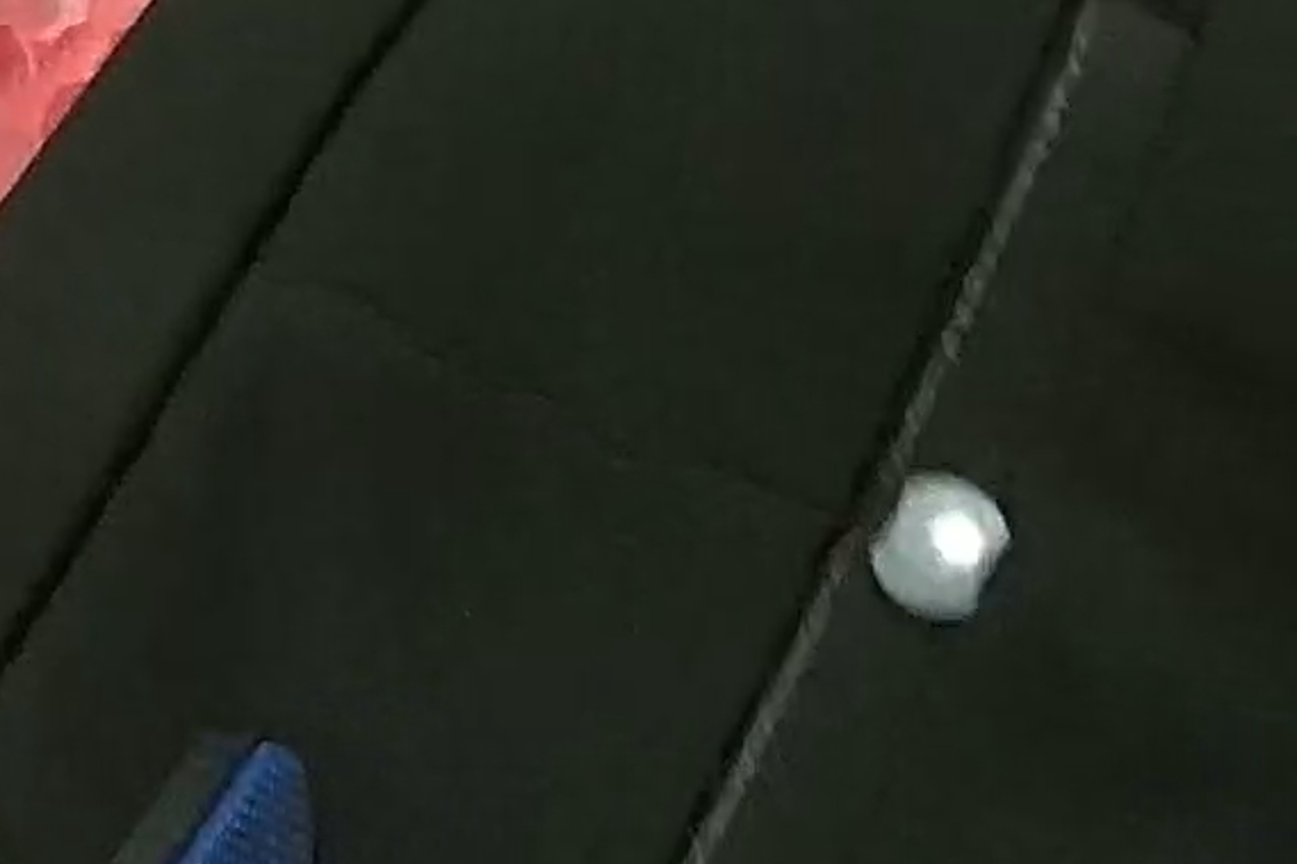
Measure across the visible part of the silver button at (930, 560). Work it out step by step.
Actual size ≈ 1.2 cm
Edge pixels: (905, 611), (970, 481)
Size in pixels = √((970 - 905)² + (611 - 481)²) = 145 px
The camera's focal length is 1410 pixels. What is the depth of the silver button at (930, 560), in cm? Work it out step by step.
Distance = focal length · actual size / size in pixels = 1410 · 1.2 / 145 = 11.7 cm
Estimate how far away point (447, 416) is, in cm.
11.5
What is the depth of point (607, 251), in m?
0.120
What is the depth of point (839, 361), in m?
0.116
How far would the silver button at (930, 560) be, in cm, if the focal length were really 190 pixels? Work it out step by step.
Distance = focal length · actual size / size in pixels = 190 · 1.2 / 145 = 1.6 cm
